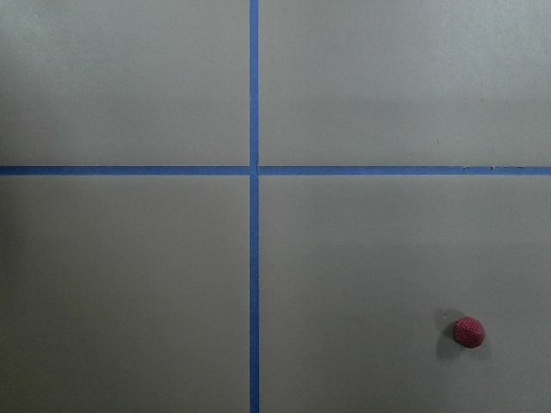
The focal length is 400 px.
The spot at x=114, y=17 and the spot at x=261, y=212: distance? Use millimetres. 273 mm
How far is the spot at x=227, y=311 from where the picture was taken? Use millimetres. 427 mm
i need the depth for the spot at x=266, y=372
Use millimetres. 423 mm
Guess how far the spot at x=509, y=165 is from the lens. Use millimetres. 447 mm
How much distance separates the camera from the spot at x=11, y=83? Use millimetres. 438 mm
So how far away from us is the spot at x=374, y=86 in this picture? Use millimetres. 449 mm
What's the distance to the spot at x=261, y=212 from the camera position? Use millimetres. 435 mm
